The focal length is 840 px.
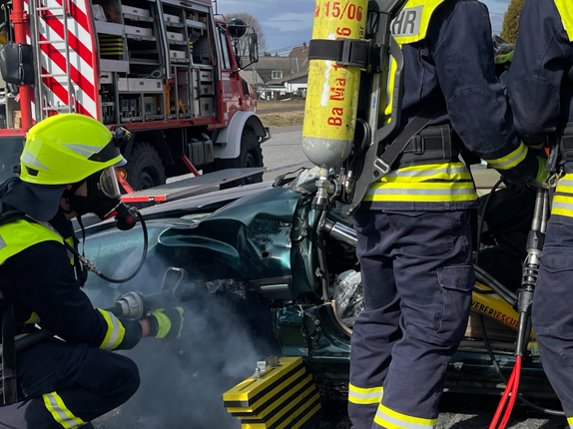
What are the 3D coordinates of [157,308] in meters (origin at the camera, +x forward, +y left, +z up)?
(3.75, 0.57, -0.42)

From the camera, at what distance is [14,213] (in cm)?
319

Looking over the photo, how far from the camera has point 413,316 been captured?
2.87m

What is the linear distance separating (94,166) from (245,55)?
956 centimetres

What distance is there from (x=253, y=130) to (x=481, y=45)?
10.2 meters

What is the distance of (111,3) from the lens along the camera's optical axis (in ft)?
30.6

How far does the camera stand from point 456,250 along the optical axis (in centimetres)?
280

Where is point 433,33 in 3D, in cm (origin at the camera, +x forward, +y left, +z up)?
(277, -49, 61)

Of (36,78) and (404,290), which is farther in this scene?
(36,78)

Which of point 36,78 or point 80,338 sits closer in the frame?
point 80,338

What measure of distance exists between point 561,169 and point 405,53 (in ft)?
2.13

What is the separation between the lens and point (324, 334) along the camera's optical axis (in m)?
3.47

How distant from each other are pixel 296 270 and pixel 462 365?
760 millimetres

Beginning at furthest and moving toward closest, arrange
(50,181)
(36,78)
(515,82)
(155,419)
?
(36,78) → (155,419) → (50,181) → (515,82)

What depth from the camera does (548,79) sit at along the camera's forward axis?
8.61 feet

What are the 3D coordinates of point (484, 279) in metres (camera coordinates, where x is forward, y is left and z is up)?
(3.19, -0.76, -0.25)

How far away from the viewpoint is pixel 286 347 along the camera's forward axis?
11.5 feet

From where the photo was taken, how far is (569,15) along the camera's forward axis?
2.57 meters

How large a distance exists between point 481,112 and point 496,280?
824mm

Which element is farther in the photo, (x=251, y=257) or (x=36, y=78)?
(x=36, y=78)

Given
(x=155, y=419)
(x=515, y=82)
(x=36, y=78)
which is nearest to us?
(x=515, y=82)

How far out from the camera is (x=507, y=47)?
338 cm

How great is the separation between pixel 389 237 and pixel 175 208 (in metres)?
1.86
